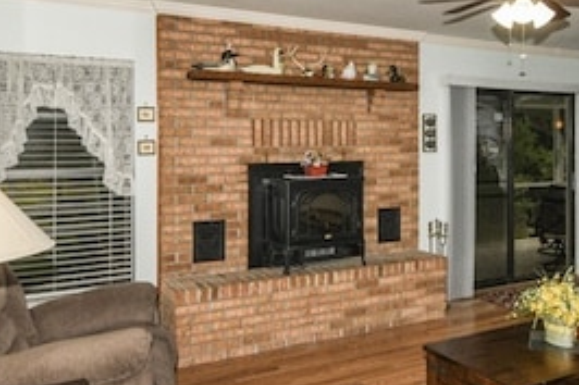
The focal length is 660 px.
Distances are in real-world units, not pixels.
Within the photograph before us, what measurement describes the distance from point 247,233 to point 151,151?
90cm

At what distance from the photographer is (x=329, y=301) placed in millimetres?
4846

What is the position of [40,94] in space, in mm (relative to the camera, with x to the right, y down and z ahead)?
(-1505, -633, 4528)

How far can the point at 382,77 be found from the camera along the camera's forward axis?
5297 millimetres

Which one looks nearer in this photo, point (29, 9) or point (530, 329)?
point (530, 329)

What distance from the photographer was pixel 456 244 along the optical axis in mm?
5805

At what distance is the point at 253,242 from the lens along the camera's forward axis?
16.5 ft

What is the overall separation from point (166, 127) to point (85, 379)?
243 cm

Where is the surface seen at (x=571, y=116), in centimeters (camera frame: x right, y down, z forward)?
(289, -77, 630)

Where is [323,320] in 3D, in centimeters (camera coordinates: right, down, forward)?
(28, 91, 483)

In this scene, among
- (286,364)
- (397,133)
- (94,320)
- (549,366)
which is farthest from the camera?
(397,133)

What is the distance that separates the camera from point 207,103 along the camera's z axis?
4.88 m

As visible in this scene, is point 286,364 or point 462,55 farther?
point 462,55

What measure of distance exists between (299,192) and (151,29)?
4.94 feet

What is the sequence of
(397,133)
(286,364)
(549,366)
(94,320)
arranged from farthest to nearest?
(397,133) → (286,364) → (94,320) → (549,366)

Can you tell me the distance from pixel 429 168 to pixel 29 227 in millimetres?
4098

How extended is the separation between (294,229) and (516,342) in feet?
6.97

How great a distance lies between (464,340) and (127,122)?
8.96ft

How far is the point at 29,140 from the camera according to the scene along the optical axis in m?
4.55

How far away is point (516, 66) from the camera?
5964 millimetres

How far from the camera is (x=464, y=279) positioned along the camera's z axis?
5.84 meters

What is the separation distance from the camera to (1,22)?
4.41 meters

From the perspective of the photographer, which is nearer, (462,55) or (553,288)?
(553,288)
